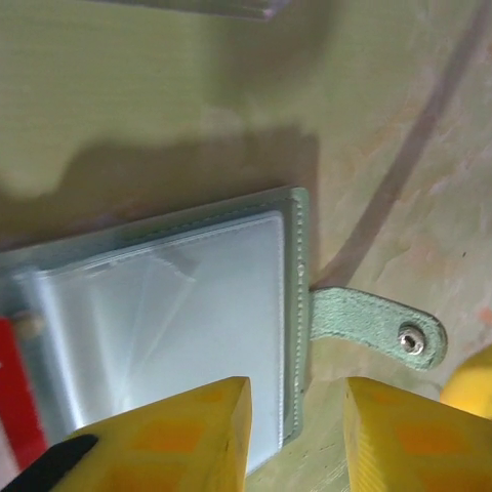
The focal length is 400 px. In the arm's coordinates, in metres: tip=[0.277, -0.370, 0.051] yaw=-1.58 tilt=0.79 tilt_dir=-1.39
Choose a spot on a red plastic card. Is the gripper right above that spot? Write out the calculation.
Red plastic card: pixel (0, 379)
Spot straight below the gripper: (225, 323)
Error right in the picture ≈ -0.052 m
Error up in the picture ≈ 0.010 m (as if seen from straight overhead; perspective puts the point's pixel below the landing spot)
Picture right, in the arm's axes = (cos(yaw), sin(yaw)) = (cos(-1.58), sin(-1.58)) = (-0.009, -1.000)
Picture up, in the arm's axes = (-sin(yaw), cos(yaw)) = (1.000, -0.009)
Move = error right × picture right + error up × picture up = -0.052 × (-0.009, -1.000) + 0.010 × (1.000, -0.009) = (0.010, 0.052) m
Target = tip + move = (0.277, -0.370) + (0.010, 0.052) = (0.287, -0.318) m
Distance to move = √(0.010² + 0.052²) = 0.053 m
Lined up (within 0.02 m)? 0.053 ≥ 0.02, so no
